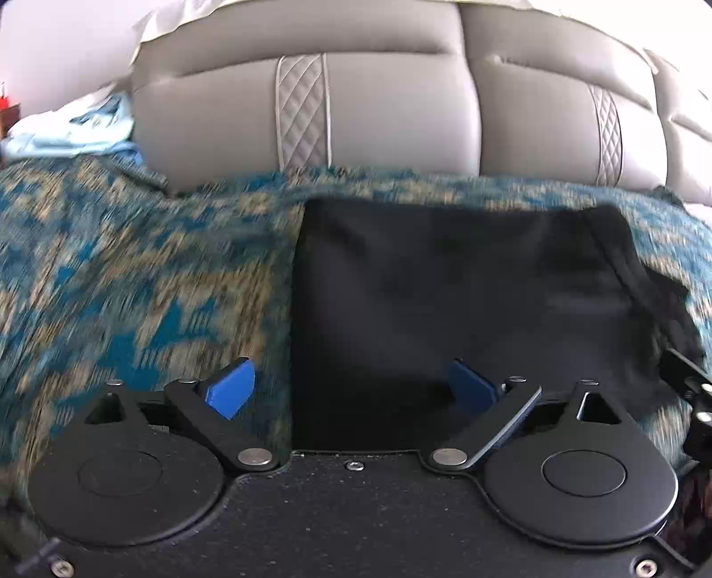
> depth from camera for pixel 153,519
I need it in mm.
The camera is 36 millimetres from pixel 153,519.
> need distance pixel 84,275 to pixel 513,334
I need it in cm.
Straight line: 45.2 centimetres.
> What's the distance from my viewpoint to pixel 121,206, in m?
Pixel 121,206 sits about 0.441 metres away.
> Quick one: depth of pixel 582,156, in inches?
I'd say 22.1 inches.
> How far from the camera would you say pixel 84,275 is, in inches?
Estimated at 12.2 inches.
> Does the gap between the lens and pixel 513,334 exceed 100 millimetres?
yes
